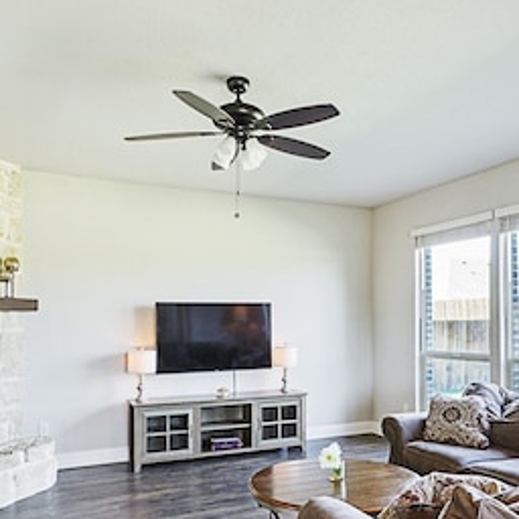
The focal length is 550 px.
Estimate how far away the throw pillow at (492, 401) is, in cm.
436.7
